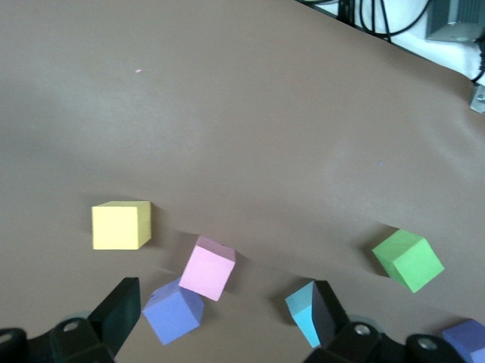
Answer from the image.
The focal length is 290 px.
> When passing the purple foam cube at (174, 309) over to the light blue block at (298, 302), does the object travel leftward in the photo?
no
> To swap the green cube at (410, 261) and the light blue block at (298, 302), which way should someone at the camera slide the light blue block at (298, 302), right or left?
right
> If the camera image were flipped horizontally, on which side of the purple foam cube at (174, 309) would the green cube at (410, 261) appear, right or left?
left
